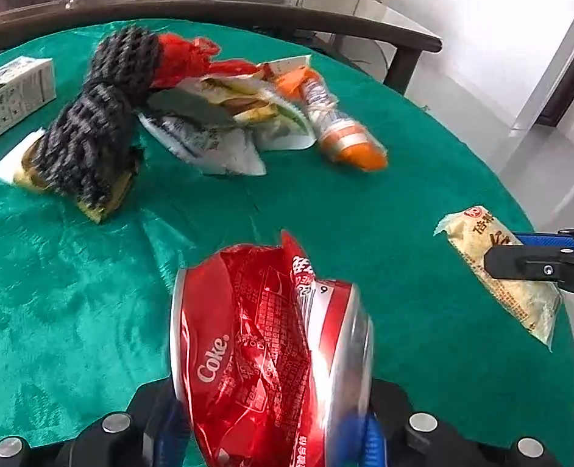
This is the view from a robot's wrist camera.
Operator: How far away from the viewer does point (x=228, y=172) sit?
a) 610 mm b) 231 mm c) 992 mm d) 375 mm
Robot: b)
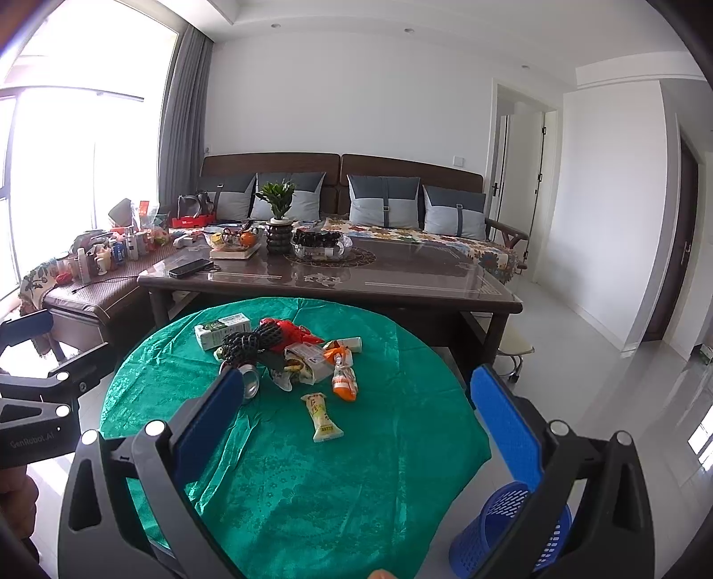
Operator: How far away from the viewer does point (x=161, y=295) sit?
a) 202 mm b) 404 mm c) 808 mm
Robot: c)
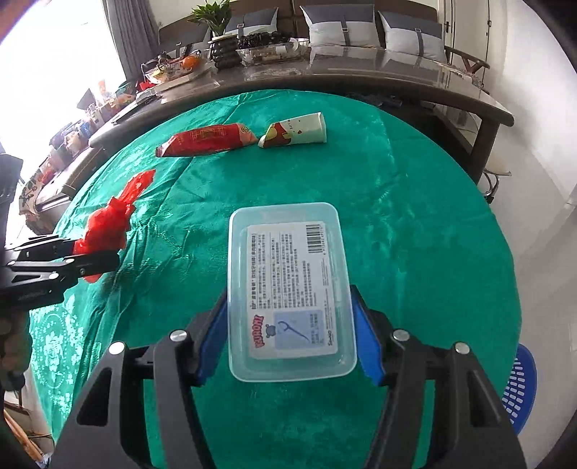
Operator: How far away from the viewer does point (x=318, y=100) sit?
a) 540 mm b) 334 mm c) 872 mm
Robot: b)
